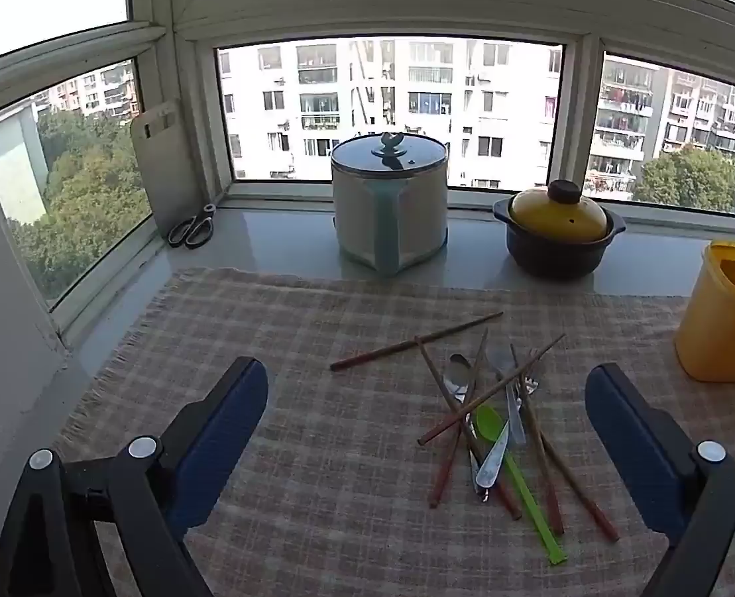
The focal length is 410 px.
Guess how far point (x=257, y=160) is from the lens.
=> approx. 78.0 cm
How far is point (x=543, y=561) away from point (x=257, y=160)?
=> approx. 80.4 cm
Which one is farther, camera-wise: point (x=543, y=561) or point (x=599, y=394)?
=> point (x=543, y=561)
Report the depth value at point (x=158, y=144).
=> approx. 62.3 cm
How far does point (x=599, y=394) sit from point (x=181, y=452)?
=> approx. 10.2 cm
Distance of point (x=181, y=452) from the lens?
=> approx. 7.6 cm
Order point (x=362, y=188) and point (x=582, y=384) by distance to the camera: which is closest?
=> point (x=582, y=384)
